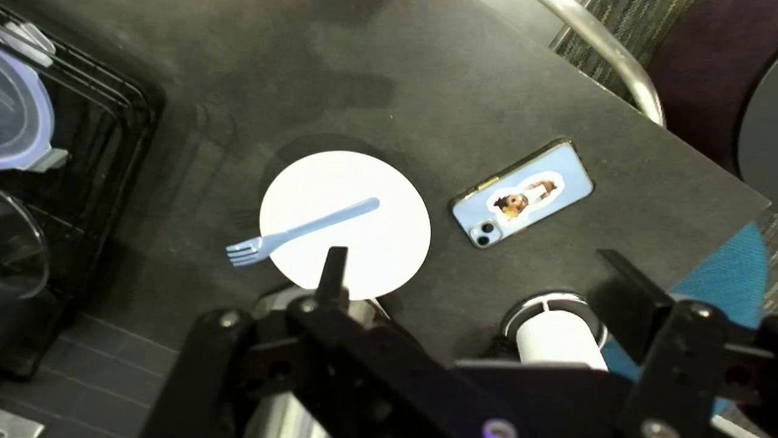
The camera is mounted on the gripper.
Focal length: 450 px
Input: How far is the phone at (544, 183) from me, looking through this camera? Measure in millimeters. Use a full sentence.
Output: Relative to the camera, the phone at (544, 183) sits at a depth of 515 millimeters.
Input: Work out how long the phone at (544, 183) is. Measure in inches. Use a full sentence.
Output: Along its longest axis, the phone at (544, 183) measures 6.1 inches.
